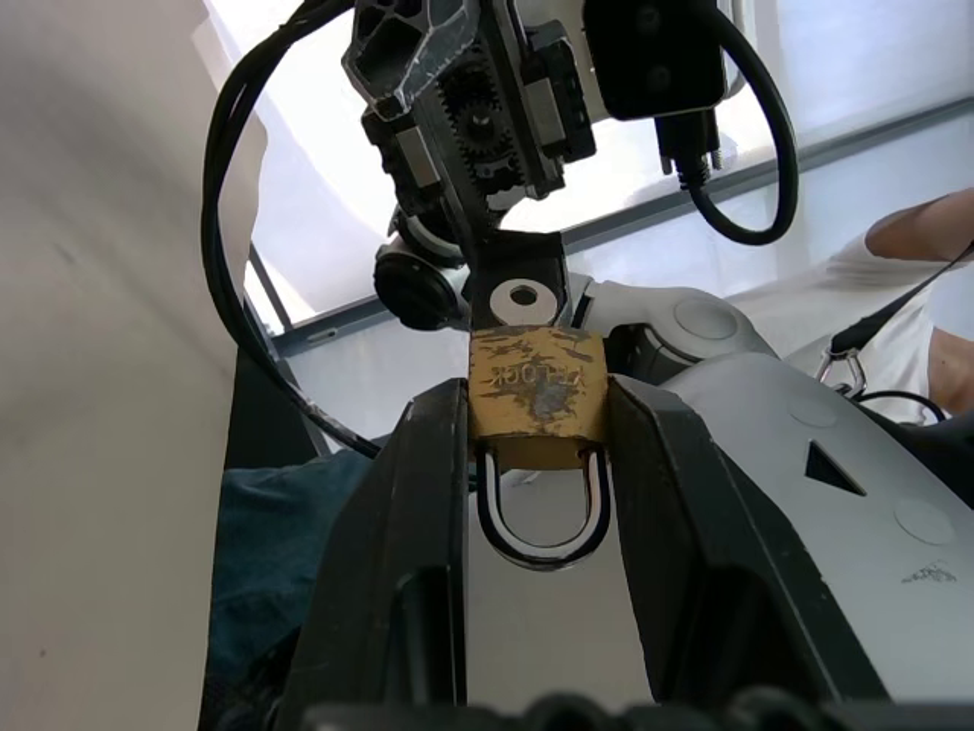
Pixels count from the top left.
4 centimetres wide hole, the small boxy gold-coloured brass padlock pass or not Yes
